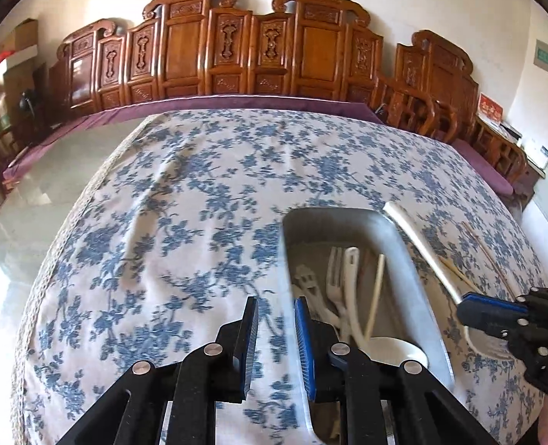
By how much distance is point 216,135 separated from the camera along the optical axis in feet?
1.516

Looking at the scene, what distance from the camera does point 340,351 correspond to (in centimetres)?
7.3

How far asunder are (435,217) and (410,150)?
0.269 m

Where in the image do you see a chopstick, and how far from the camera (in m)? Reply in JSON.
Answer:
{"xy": [376, 291], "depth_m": 0.217}

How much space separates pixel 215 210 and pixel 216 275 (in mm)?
98

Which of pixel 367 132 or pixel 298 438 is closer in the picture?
pixel 298 438

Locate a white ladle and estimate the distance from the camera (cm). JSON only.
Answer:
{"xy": [351, 291], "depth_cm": 21.5}

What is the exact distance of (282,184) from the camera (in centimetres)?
35.1

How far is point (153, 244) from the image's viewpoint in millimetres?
255

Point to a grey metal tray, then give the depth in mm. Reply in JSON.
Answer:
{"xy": [399, 260], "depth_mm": 217}

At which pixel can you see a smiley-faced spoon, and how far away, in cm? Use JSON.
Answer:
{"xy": [307, 282], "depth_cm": 22.2}

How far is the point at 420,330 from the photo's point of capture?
0.170 meters

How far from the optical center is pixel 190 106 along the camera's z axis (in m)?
0.945

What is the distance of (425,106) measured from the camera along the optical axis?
709mm

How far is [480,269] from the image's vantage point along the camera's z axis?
265 mm

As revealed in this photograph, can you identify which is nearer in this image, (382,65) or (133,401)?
(133,401)

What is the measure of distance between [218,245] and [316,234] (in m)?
0.111

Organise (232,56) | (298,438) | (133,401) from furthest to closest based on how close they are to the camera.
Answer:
(232,56) → (298,438) → (133,401)

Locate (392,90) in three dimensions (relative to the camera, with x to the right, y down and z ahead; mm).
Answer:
(569, -666, 931)

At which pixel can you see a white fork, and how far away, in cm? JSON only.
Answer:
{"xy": [334, 280], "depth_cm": 22.9}

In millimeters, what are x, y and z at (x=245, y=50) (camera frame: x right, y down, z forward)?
(-146, -897, 987)

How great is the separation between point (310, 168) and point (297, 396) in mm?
337
